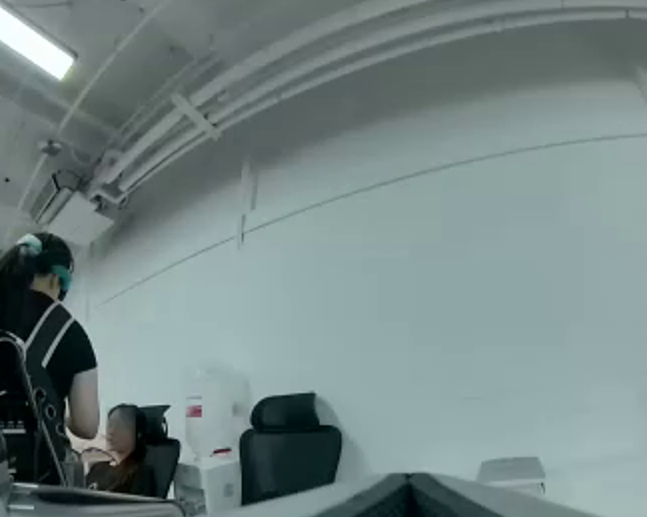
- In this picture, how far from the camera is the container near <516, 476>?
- about 0.55 m
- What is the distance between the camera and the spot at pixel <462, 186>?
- about 1.31 m
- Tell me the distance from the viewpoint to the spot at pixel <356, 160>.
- about 1.74 m
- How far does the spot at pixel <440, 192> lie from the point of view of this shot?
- about 1.36 m
